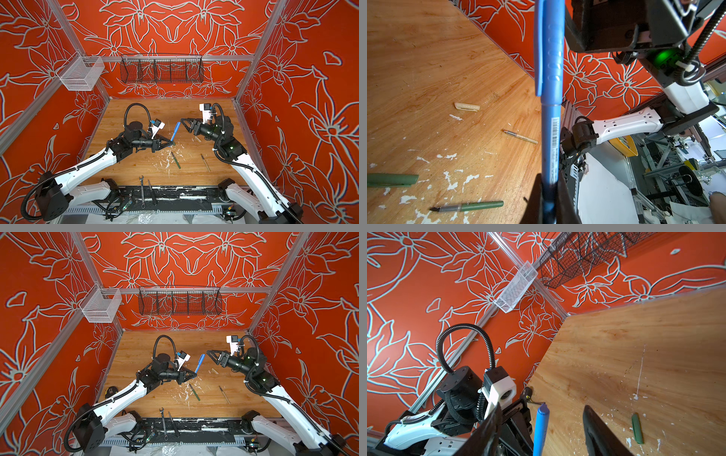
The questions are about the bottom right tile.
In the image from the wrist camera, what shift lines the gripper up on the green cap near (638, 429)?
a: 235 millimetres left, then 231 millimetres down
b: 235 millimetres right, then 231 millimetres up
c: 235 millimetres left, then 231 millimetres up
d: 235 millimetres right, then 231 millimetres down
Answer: d
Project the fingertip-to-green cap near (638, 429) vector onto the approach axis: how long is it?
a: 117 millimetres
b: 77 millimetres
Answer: a
